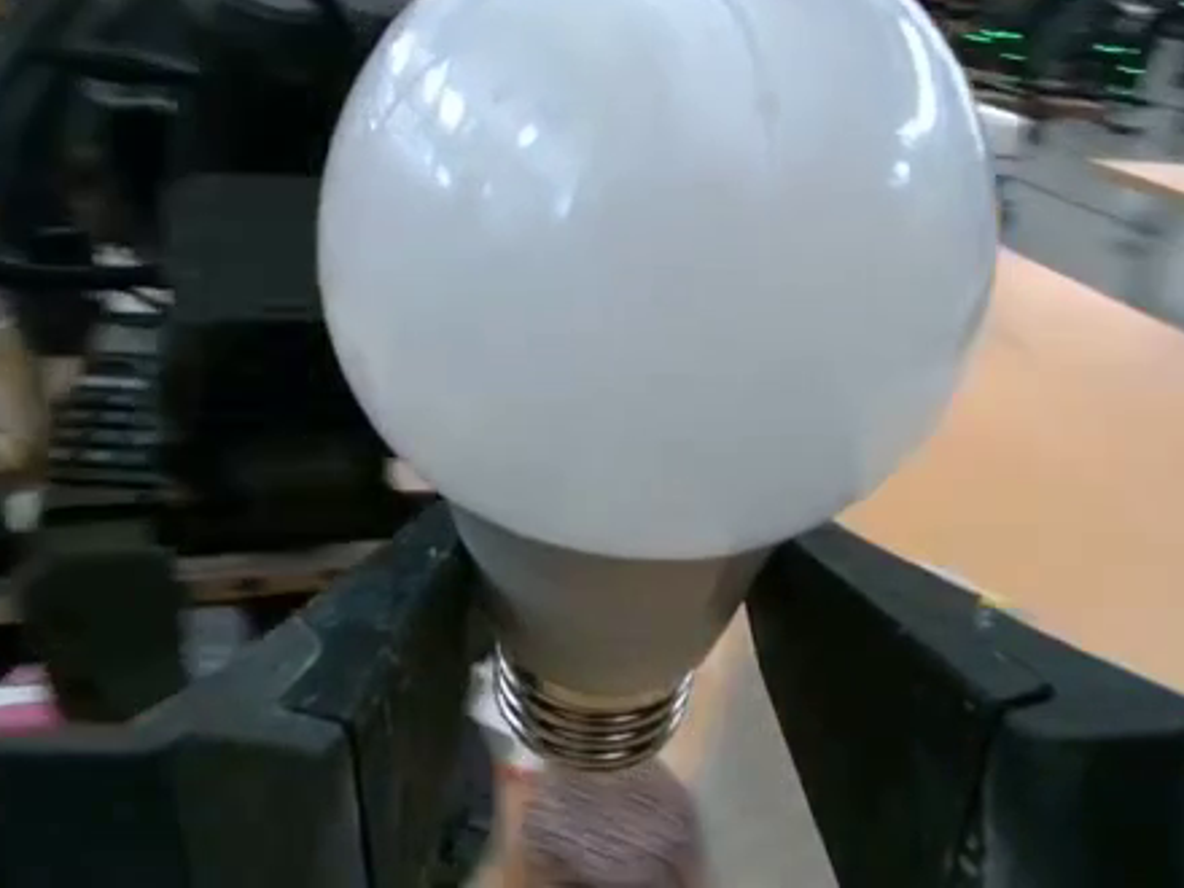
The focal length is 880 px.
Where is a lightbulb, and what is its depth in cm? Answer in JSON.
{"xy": [657, 243], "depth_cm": 6.0}
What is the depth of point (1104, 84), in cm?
317.3
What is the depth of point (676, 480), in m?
0.066
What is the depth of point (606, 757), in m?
0.106
